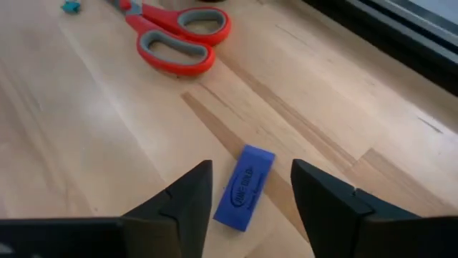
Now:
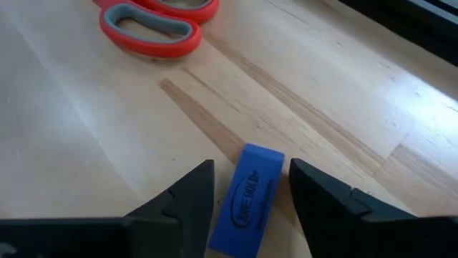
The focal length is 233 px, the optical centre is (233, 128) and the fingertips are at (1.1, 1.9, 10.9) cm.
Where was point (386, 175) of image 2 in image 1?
[354, 172]
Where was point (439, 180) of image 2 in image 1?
[398, 178]
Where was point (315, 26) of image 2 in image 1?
[311, 46]
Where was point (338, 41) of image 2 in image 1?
[329, 58]
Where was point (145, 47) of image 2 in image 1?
[171, 67]
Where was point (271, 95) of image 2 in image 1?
[270, 107]
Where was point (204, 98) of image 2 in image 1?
[215, 108]
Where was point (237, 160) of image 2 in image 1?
[238, 157]
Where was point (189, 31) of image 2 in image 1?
[205, 54]
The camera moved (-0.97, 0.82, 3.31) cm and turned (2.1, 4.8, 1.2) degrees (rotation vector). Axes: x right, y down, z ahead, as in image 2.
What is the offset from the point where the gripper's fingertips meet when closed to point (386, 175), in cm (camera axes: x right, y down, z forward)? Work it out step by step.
Match in image 1: (354, 172)
Lens distortion: small
Corrected for the turn = (354, 172) rotated by (-2.1, -4.8, -1.2) degrees = (332, 177)
Parallax in x = 332 - 386 = -54 px
Pixels from centre = 332 - 233 = 99 px
Depth = (focal length * move right - pixels from centre * move ahead) / parallax = (233 * (-0.97) - 99 * 3.31) / (-54) = (-226.01 - 327.69) / (-54) = -553.7 / (-54) = 10.3 cm
Right of the camera = (x - centre x) * depth / focal length = (386 - 233) * 10.3 / 233 = 6.8 cm
Down from the camera = (y - centre y) * depth / focal length = (175 - 128) * 10.3 / 233 = 2.1 cm
Offset = (right, down, depth) - fingertips = (6.8, 2.1, 10.3) - (1.1, 1.9, 10.9) = (5.7, 0.2, -0.6) cm
Would the fingertips close on that exact spot? no
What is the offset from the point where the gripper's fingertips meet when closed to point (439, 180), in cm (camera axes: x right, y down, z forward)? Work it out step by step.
Match in image 1: (398, 178)
Lens distortion: small
Corrected for the turn = (398, 178) rotated by (-2.1, -4.8, -1.2) degrees = (372, 181)
Parallax in x = 372 - 439 = -67 px
Pixels from centre = 372 - 233 = 139 px
Depth = (focal length * move right - pixels from centre * move ahead) / parallax = (233 * (-0.97) - 139 * 3.31) / (-67) = (-226.01 - 460.09) / (-67) = -686.1 / (-67) = 10.2 cm
Right of the camera ≈ 9.2 cm
Down from the camera ≈ 2.3 cm
Offset = (right, down, depth) - fingertips = (9.2, 2.3, 10.2) - (1.1, 1.9, 10.9) = (8.1, 0.4, -0.7) cm
Would the fingertips close on that exact spot? no
